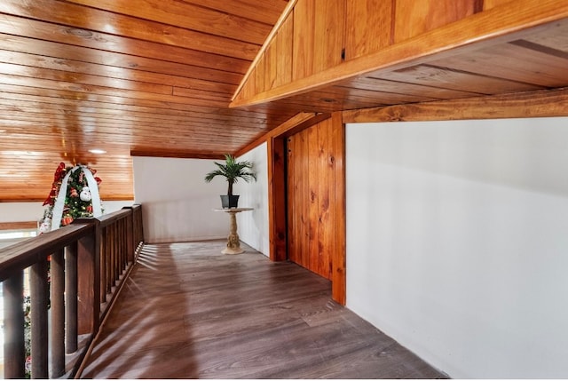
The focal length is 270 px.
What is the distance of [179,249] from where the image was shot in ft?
14.3

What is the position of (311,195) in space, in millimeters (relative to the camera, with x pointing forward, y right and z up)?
(2984, 303, -60)

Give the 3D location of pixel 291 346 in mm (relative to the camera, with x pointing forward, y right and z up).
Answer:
(1574, 45, -922)

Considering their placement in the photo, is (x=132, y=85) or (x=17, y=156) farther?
(x=17, y=156)

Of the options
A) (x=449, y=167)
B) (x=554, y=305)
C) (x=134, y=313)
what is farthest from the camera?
(x=134, y=313)

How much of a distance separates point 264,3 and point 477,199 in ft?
4.86

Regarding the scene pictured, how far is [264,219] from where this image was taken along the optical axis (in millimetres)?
3830

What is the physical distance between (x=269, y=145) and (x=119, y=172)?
3.85 metres

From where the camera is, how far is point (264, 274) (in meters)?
2.88

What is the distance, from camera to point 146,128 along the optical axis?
10.9 feet

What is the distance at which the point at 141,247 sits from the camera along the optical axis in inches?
175

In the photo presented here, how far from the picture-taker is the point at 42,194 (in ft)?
19.0

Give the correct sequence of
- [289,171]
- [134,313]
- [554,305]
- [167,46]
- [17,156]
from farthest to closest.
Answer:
[17,156] → [289,171] → [134,313] → [167,46] → [554,305]

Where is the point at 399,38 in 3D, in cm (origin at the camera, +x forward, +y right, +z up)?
(84, 37, 48)

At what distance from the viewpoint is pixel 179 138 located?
12.9 feet

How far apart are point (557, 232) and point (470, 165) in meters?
0.39

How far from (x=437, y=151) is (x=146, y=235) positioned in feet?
16.4

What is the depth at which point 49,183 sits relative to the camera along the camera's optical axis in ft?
17.9

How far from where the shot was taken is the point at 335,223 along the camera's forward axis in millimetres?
2250

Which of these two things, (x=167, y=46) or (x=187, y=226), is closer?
(x=167, y=46)

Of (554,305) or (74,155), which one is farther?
(74,155)

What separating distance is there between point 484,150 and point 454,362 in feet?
3.36

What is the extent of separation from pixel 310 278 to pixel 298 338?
43.8 inches
